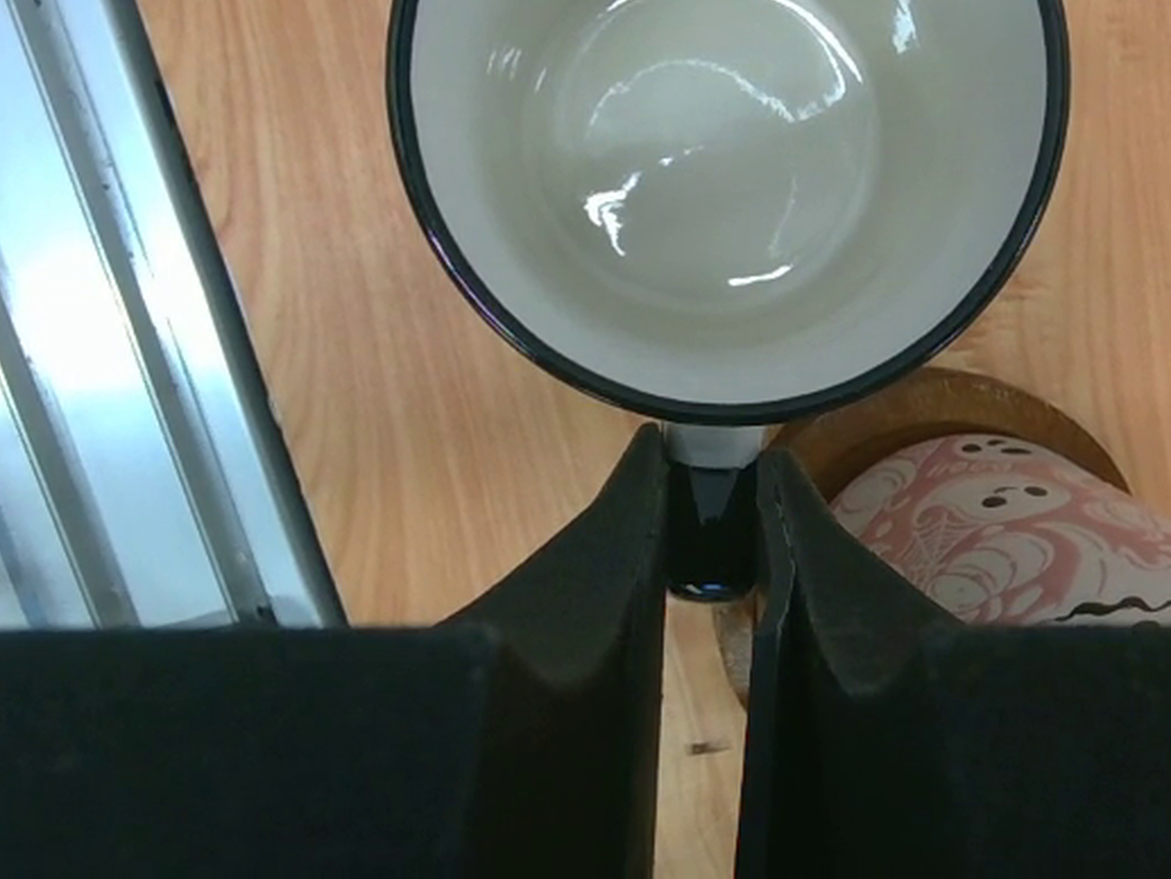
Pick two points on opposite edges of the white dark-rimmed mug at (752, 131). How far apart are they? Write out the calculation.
Actual size ≈ 8.3 cm
Edge pixels: (392, 131), (1065, 131)
Size in the image = 1065 - 392 = 673 px
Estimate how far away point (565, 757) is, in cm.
4.8
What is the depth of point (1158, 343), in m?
0.246
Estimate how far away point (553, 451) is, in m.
0.233
